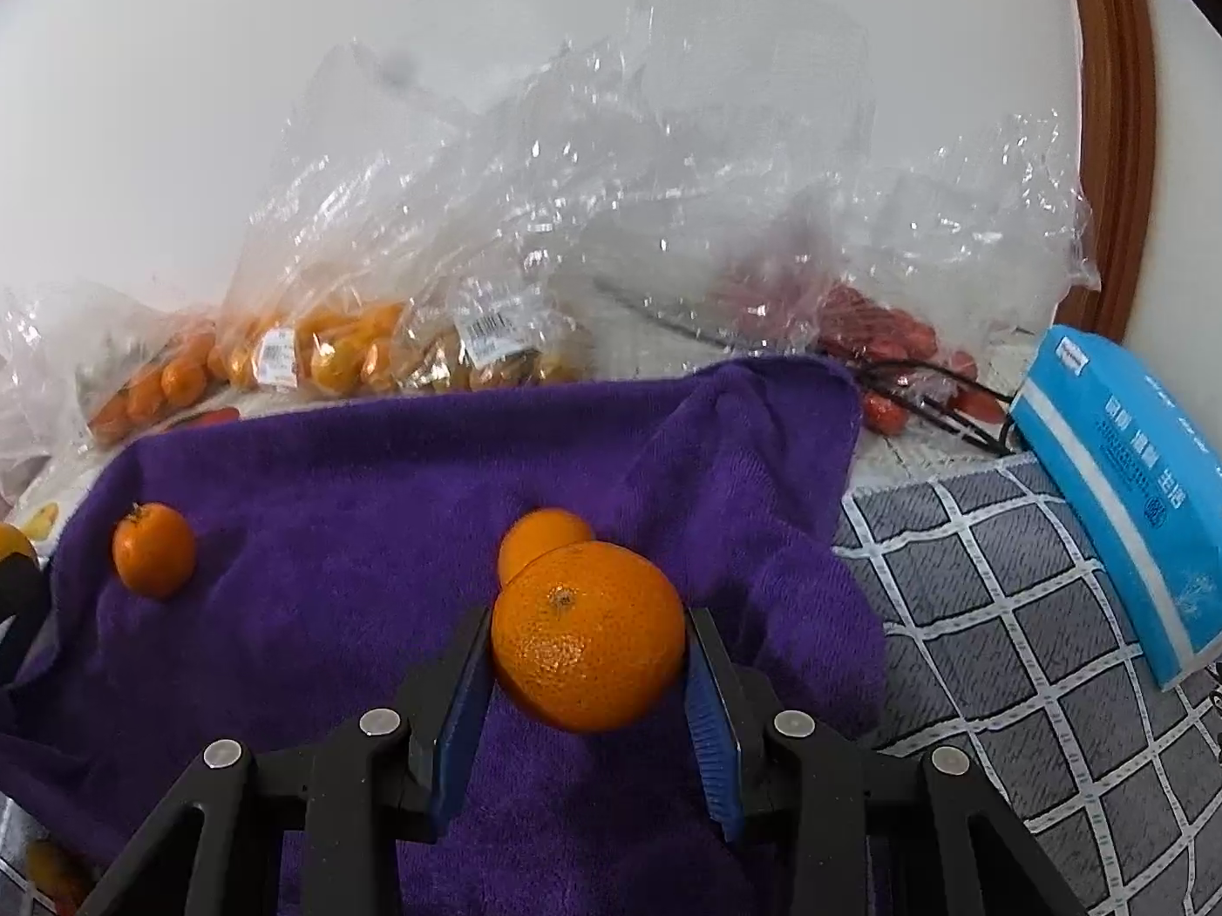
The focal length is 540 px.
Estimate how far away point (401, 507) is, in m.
0.214
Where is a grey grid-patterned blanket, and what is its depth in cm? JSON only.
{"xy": [1014, 660], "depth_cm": 12.9}
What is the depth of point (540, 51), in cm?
26.6
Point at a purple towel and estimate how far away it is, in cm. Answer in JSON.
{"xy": [584, 888], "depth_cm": 10.1}
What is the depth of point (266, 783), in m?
0.062
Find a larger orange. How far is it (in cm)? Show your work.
Pixel: (588, 624)
Endpoints: (492, 643), (684, 630)
Span in the image = √((684 − 492)² + (643 − 630)²) = 192 px
True span ≈ 3.8 cm
Distance from the camera = focal length × true span / span in the image = 540 × 3.8 / 192 = 10.7 cm
